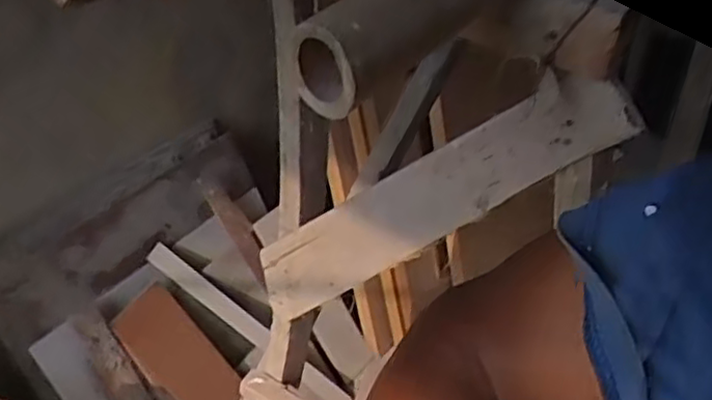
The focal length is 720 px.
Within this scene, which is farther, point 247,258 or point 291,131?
point 247,258

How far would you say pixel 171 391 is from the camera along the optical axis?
1555 mm

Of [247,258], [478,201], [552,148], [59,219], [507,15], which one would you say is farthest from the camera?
[247,258]

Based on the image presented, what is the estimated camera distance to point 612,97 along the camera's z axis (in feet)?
1.937

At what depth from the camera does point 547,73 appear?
0.588 m

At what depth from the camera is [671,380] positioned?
0.271 metres

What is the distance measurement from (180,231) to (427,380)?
53.97 inches

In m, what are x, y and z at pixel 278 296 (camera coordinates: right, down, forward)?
(-0.118, 0.148, 1.092)

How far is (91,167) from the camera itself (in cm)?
141.5

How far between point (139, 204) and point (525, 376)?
4.511 ft

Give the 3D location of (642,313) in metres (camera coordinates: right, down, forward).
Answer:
(0.107, 0.042, 0.268)

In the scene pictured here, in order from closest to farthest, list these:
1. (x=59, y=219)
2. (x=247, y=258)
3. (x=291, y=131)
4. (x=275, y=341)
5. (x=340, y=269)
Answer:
1. (x=291, y=131)
2. (x=340, y=269)
3. (x=275, y=341)
4. (x=59, y=219)
5. (x=247, y=258)

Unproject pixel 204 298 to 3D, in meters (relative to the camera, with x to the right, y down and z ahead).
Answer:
(-0.344, 0.226, 1.635)

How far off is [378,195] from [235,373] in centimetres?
94.5

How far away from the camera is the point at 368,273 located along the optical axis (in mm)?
942

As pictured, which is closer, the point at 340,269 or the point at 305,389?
the point at 340,269

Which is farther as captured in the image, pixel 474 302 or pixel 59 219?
pixel 59 219

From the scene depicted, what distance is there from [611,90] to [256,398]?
830 millimetres

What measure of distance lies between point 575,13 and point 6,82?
967mm

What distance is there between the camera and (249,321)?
5.562 ft

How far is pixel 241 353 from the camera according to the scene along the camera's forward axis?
65.45 inches

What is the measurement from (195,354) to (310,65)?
130.8 centimetres

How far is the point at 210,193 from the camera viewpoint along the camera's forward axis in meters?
1.660
